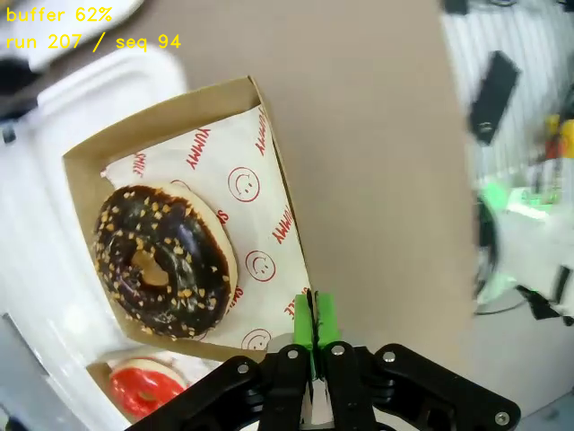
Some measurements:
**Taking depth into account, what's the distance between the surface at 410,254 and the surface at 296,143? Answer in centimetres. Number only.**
16.5

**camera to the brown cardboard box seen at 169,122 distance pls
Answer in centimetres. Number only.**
15.0

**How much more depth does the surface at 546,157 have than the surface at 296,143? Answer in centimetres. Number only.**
16.3

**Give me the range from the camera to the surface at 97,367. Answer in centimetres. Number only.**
29.3

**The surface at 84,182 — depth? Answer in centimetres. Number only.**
17.3

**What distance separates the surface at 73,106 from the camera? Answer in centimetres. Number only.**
22.1

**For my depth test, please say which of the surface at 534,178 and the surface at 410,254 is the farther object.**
surface at 534,178

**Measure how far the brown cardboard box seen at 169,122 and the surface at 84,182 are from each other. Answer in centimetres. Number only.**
7.4

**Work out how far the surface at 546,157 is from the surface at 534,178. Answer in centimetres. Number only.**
4.5

